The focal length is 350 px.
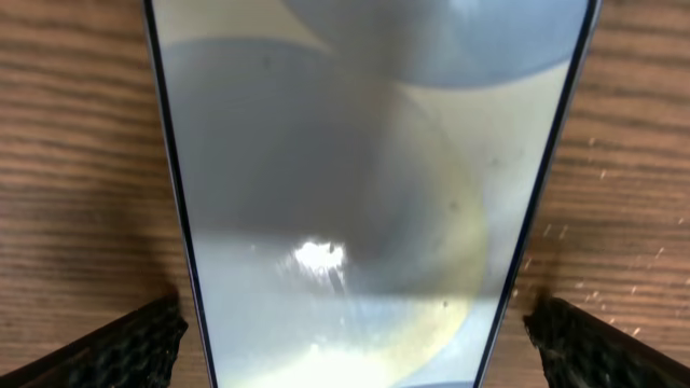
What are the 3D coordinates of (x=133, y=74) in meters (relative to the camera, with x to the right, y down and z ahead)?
(-0.043, -0.024, 0.069)

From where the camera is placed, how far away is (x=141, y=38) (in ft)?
0.22

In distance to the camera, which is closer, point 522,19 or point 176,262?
point 522,19

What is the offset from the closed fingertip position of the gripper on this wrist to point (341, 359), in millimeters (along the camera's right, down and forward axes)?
(0, 14, 7)

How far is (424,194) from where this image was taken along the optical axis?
7.9 centimetres

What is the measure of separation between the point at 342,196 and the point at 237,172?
0.02 metres

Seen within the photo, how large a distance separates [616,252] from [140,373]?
0.12 meters

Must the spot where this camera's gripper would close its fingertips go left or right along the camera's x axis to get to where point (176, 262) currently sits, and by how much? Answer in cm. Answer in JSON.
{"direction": "left", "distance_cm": 4.2}

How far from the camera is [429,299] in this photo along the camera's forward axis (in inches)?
3.64

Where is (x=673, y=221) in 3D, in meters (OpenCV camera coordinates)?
(0.081, 0.007, 0.085)

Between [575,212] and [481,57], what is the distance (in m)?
0.05

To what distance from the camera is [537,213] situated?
0.08 m

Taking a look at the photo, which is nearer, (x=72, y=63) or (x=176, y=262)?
(x=72, y=63)

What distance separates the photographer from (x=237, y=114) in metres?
0.07

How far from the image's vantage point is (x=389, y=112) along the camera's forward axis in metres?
0.07

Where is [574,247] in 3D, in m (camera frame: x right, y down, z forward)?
(0.058, 0.013, 0.088)

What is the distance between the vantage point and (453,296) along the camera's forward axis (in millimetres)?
92

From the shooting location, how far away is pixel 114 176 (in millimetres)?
79

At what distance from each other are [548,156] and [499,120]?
15mm

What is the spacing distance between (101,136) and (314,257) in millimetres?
54

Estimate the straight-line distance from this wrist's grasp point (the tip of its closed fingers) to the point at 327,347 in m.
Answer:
0.01

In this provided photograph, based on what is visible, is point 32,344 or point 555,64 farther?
point 32,344

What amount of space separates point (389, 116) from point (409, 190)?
17 millimetres

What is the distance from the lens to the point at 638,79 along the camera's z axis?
71 millimetres
